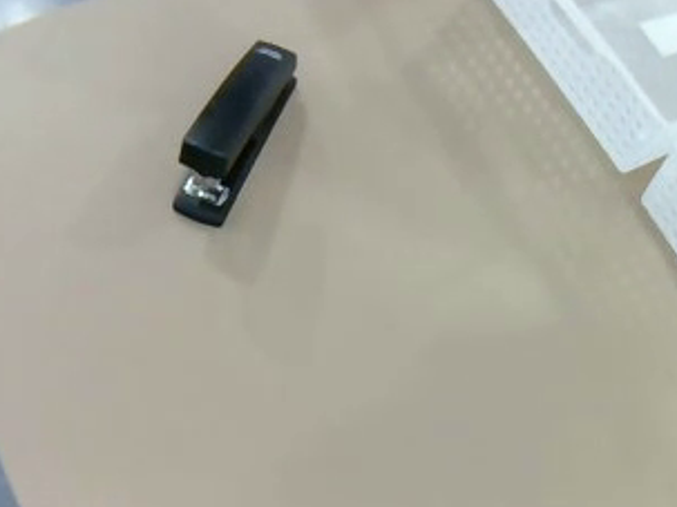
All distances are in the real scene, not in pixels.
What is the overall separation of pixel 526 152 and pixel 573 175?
1.41 inches

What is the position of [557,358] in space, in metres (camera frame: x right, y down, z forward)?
(0.132, 0.063, 0.475)

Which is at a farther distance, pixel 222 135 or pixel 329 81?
pixel 329 81

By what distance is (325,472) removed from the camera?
1.403 feet

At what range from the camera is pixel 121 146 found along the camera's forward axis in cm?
50.1

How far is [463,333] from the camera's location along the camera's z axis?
475mm

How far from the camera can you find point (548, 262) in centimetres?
50.4

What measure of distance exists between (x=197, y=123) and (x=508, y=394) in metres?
0.24

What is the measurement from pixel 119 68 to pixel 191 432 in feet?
0.82

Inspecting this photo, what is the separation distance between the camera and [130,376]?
437mm

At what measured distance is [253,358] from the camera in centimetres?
45.2

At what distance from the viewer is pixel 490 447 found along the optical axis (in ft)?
1.46

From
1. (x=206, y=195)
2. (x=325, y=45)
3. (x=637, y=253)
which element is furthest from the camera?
(x=325, y=45)

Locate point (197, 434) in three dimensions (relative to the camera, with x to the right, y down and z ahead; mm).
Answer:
(-78, 96, 428)

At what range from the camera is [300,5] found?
570mm

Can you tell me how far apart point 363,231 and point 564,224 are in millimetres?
135

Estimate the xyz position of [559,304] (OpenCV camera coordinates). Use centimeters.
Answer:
(13.8, 3.1, 49.2)

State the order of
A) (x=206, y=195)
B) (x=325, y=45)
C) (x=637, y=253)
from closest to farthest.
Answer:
(x=206, y=195) → (x=637, y=253) → (x=325, y=45)

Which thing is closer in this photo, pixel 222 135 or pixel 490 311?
pixel 222 135

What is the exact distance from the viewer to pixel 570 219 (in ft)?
1.71

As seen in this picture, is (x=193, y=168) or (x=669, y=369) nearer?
(x=193, y=168)

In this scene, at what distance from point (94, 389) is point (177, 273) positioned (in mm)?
83

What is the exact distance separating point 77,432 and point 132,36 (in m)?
0.27
